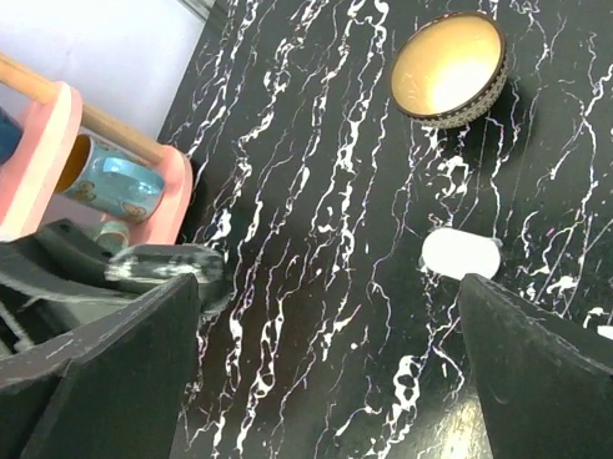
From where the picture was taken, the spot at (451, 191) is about 449 millimetres away.
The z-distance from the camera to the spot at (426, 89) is 472 millimetres.
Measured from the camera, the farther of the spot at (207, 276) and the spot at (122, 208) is the spot at (122, 208).
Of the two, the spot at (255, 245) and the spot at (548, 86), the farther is the spot at (255, 245).
